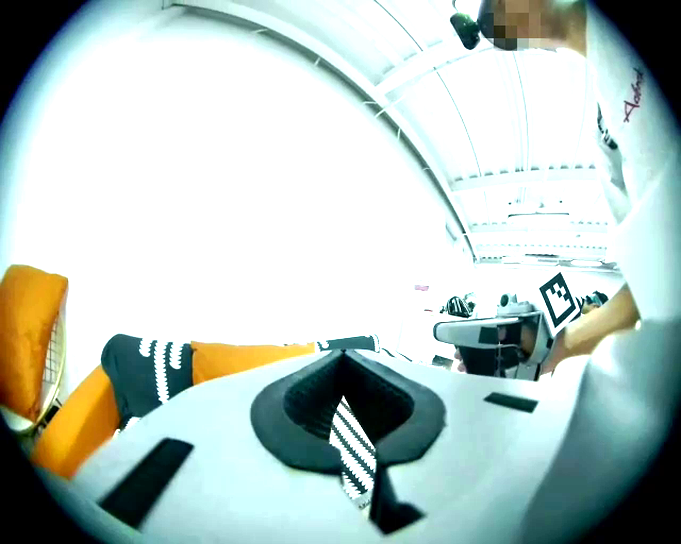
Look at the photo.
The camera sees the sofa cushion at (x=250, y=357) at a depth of 24.0 inches.
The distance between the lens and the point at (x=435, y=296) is 54.4 inches.
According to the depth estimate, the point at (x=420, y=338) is 51.5 inches from the camera.
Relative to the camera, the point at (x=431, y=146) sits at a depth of 63.5 inches.
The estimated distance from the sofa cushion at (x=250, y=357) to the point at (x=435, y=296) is 59.7 inches.
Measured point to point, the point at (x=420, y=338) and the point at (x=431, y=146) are 90.6 inches apart.
